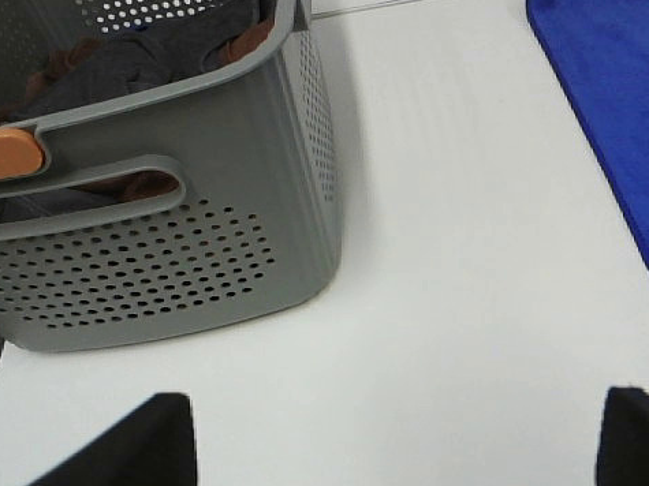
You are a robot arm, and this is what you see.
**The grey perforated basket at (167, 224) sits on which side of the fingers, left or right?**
left

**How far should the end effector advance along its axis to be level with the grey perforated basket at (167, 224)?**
25 centimeters

